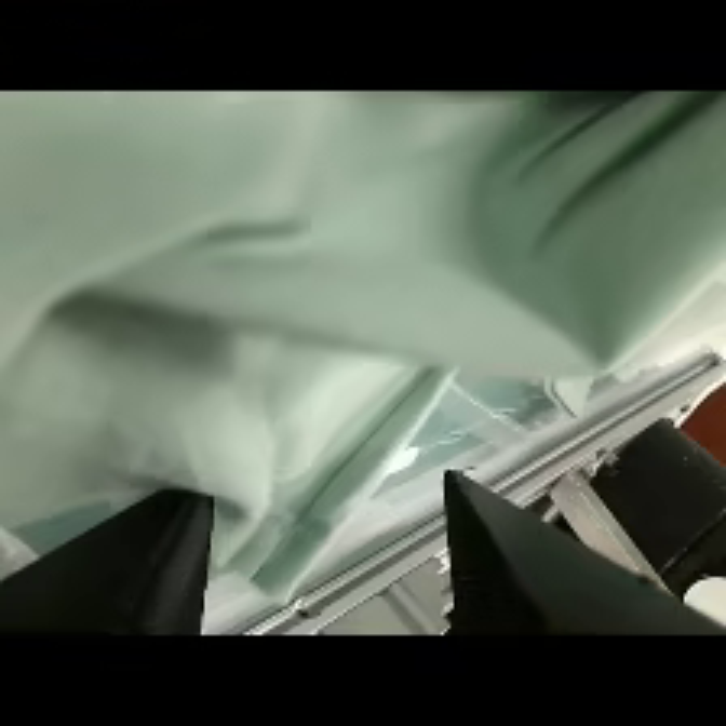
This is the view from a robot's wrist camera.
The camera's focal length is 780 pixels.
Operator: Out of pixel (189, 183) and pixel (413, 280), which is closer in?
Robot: pixel (189, 183)
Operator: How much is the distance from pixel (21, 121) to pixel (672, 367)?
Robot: 42.6 cm
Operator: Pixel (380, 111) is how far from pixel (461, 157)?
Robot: 3.0 cm
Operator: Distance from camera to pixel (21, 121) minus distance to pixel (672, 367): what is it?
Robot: -35.7 cm
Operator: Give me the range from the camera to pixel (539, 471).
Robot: 40.6 cm
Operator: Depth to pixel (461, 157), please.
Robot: 15.5 cm
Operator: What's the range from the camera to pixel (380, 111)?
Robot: 13.0 cm
